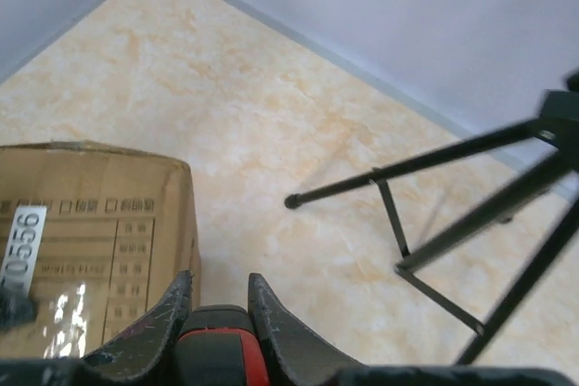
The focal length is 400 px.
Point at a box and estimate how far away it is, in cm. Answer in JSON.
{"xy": [109, 248], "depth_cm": 23.4}
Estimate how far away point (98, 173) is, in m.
0.25
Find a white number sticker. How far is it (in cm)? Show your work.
Position in the image: (18, 264)
Endpoints: (6, 243), (37, 251)
Span in the image = √((37 - 6)² + (251 - 243)²) = 32 px
Physical span ≈ 1.9 cm
Distance from the camera = focal length · physical span / span in the image = 400 · 1.9 / 32 = 23.8 cm
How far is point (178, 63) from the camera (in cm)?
59.6
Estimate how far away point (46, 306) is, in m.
0.22
